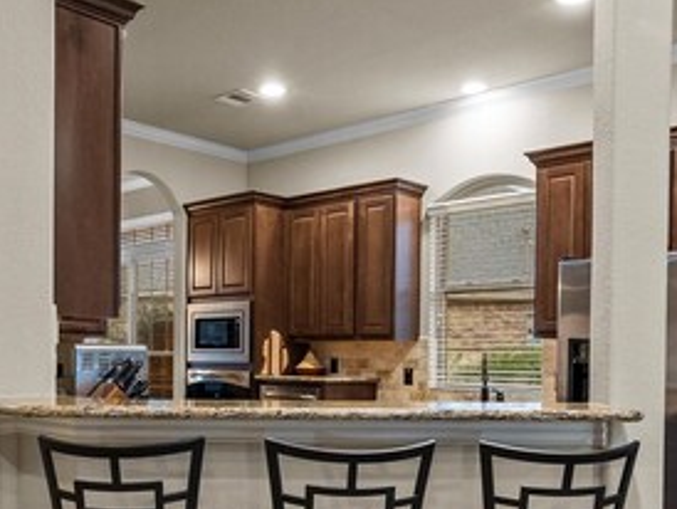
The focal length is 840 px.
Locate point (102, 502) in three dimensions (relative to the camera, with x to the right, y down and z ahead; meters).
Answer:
(-0.71, 0.75, 2.41)

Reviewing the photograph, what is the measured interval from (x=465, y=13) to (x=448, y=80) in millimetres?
1056

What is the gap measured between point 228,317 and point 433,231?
1.71 metres

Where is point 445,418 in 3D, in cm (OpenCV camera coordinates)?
(30, 46, 231)

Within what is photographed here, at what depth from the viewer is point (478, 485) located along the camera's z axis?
2.43 metres

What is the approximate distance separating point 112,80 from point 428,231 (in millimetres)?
3256

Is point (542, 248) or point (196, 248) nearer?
point (542, 248)

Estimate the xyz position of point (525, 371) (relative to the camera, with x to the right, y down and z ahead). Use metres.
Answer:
(1.28, 0.83, 5.80)

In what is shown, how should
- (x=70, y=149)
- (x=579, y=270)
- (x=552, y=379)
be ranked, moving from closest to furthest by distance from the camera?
(x=70, y=149), (x=579, y=270), (x=552, y=379)

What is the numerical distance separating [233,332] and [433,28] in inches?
109

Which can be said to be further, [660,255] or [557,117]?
[557,117]

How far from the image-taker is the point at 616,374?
2.51m

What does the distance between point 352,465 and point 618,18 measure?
5.18ft

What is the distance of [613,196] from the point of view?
2.58 meters

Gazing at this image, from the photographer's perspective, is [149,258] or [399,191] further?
[149,258]

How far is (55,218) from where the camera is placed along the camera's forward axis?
3.16m

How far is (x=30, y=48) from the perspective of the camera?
9.24ft

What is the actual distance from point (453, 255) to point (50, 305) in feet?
12.8

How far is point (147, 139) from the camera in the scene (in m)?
6.78

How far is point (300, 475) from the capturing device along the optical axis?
7.85 feet

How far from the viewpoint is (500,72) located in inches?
221

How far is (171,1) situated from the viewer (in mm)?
4498

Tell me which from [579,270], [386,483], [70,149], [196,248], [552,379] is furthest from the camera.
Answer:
[196,248]
